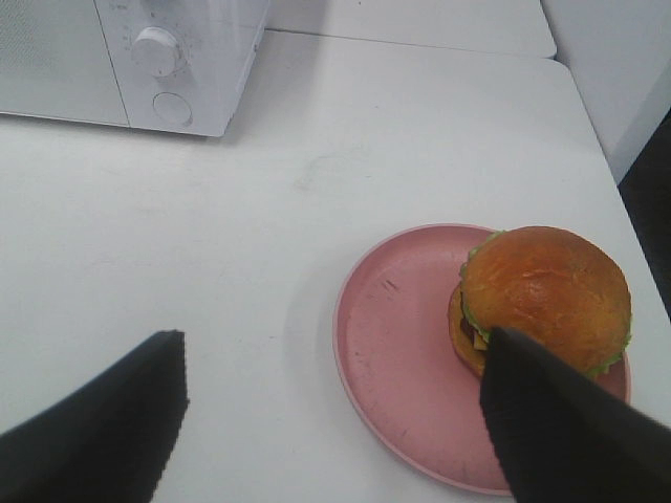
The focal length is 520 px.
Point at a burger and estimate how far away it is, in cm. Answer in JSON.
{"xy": [545, 296], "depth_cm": 32.3}
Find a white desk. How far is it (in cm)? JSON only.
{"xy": [189, 242], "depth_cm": 45.2}
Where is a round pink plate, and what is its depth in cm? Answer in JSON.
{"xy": [404, 355], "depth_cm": 39.0}
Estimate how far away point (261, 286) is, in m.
0.427
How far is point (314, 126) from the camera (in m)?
0.567
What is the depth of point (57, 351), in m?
0.380
